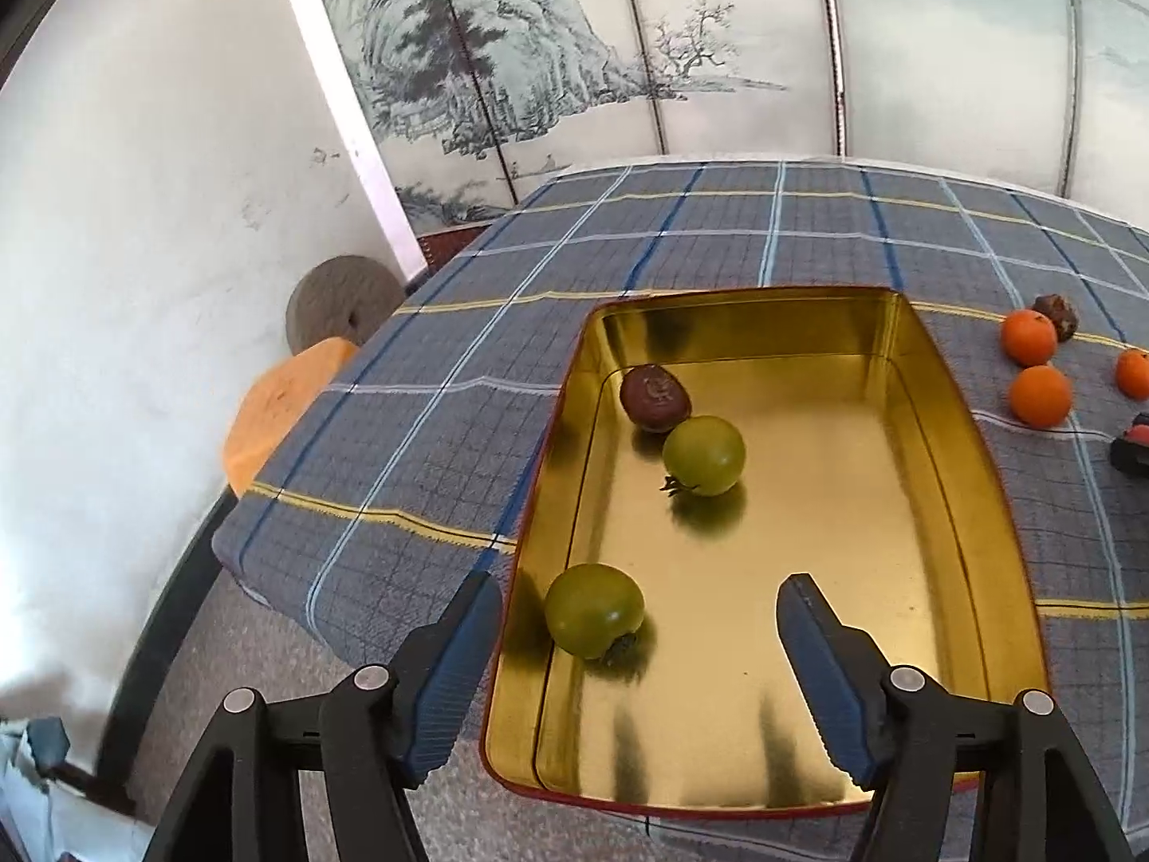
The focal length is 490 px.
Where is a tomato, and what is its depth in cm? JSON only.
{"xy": [592, 602], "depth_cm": 16.7}
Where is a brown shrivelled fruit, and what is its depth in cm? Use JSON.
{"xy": [655, 401], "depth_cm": 24.1}
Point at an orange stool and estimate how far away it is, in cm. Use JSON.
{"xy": [273, 404], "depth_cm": 70.3}
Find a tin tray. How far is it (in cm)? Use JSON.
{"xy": [871, 487], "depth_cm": 21.0}
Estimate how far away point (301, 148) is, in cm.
108.4
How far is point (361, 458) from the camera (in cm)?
29.5
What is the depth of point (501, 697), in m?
0.136
